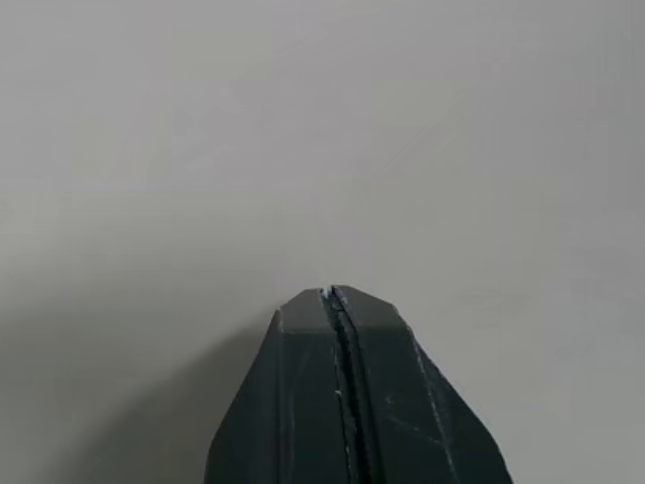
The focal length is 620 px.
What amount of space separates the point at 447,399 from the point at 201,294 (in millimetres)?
53

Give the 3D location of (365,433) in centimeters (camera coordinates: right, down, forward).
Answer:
(0.4, 2.0, 6.3)

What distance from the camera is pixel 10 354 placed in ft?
0.32

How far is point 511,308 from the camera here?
115mm

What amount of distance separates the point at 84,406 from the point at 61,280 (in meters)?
0.03

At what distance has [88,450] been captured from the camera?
0.09 meters

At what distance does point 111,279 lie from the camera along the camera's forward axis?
0.11 metres

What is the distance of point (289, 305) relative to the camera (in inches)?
3.40

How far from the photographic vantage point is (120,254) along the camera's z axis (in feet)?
0.37

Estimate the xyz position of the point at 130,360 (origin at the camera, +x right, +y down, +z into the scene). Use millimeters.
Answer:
(-31, 19, 98)

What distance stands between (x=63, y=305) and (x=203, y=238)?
0.03 m

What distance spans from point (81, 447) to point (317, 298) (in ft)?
0.14

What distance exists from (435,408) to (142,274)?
2.49 inches

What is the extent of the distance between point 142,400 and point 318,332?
3.5cm

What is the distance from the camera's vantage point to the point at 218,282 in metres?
0.11

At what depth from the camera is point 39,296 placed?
0.346ft

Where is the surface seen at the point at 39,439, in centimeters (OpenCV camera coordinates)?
(-4.2, 2.9, 8.7)

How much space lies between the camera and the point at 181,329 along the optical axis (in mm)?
103
